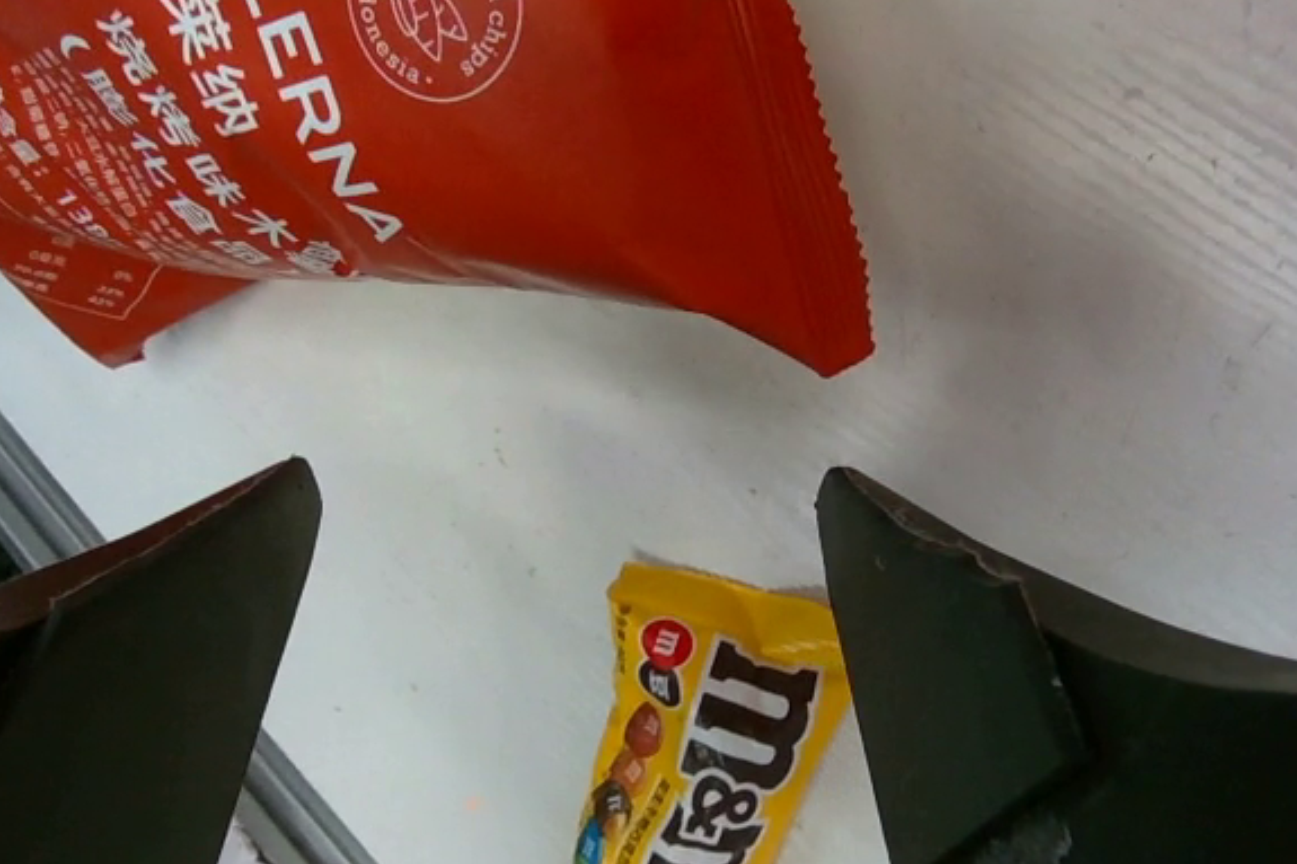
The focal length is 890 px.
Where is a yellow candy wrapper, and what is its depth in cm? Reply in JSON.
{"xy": [716, 761], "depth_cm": 20.1}
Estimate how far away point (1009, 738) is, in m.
0.082
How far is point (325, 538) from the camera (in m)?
0.289
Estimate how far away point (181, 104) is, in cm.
14.7
